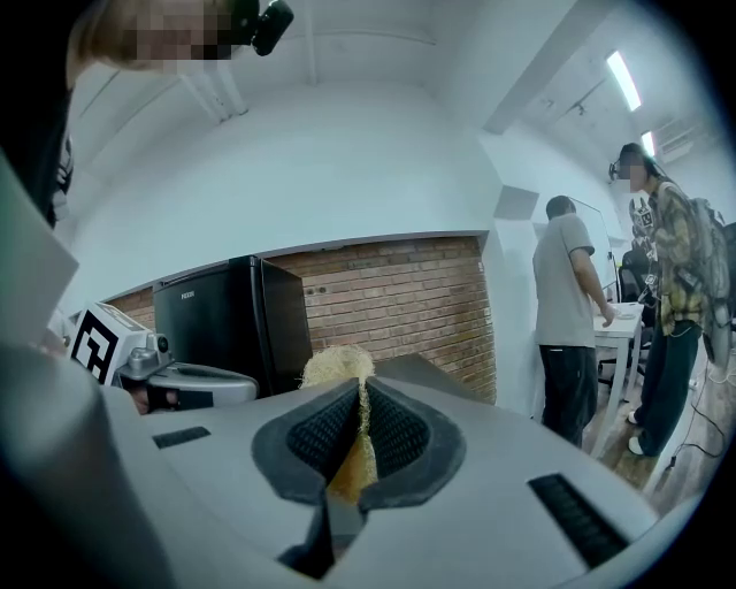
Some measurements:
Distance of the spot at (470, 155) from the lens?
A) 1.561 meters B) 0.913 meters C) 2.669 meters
B

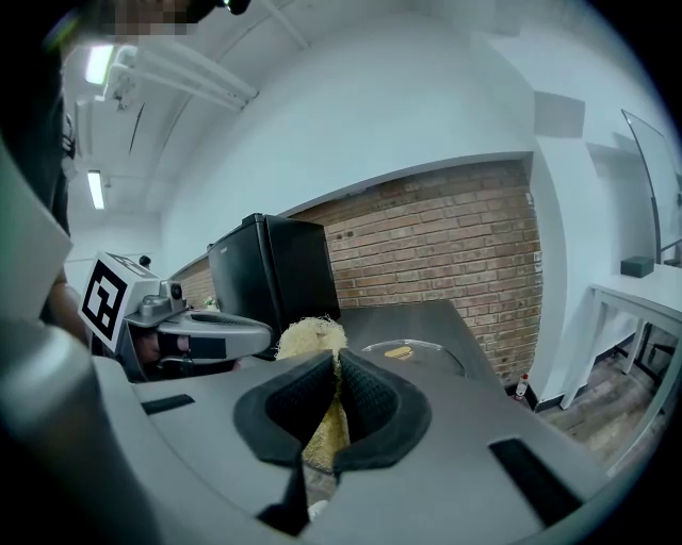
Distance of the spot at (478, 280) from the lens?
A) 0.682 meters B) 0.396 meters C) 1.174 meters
A

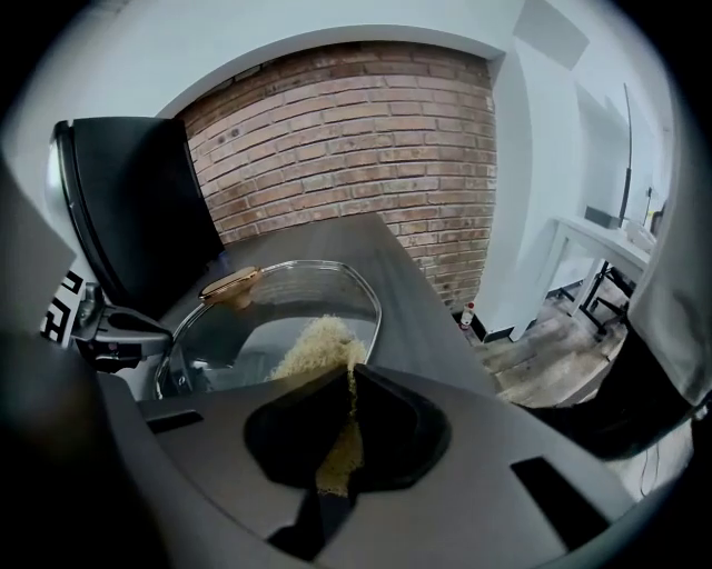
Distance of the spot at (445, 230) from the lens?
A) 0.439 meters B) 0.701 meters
B

